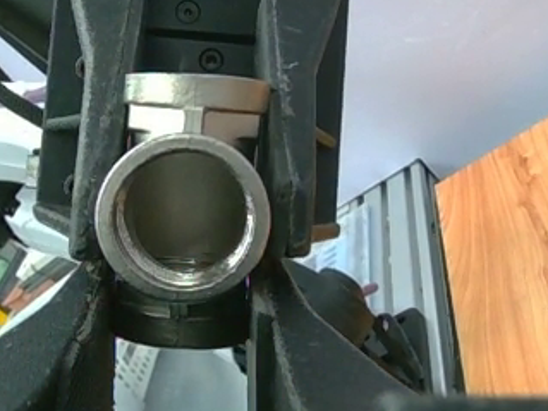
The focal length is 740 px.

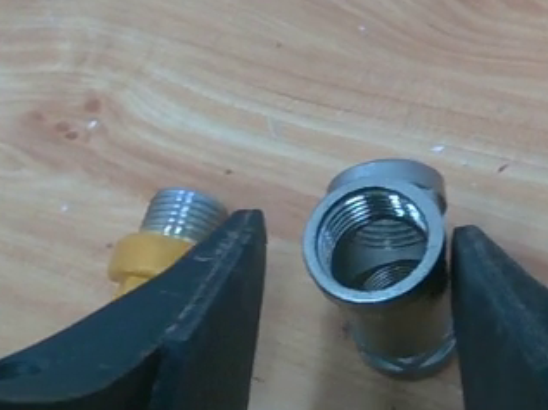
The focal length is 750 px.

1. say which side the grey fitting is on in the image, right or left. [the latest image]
Right
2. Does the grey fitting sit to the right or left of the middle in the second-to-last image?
Left
